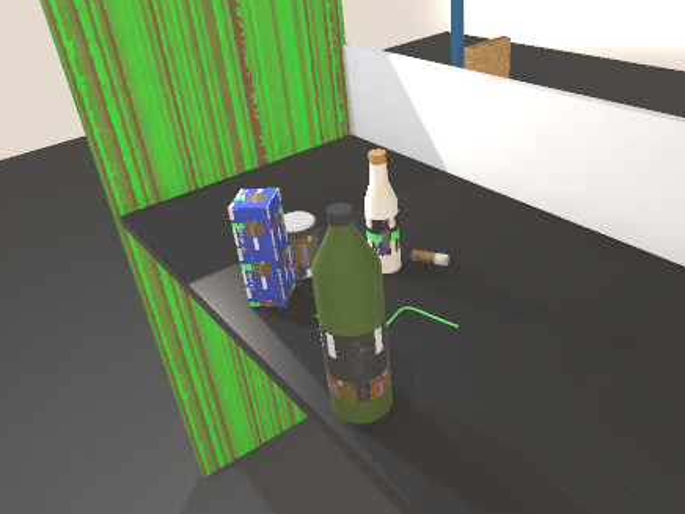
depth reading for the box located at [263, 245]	104.8 cm
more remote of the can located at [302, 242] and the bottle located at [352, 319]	the can
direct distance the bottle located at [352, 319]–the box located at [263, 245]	33.5 cm
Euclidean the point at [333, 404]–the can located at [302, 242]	36.3 cm
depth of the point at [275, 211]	104.9 cm
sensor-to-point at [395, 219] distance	112.2 cm
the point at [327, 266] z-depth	74.1 cm
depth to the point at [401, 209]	138.3 cm
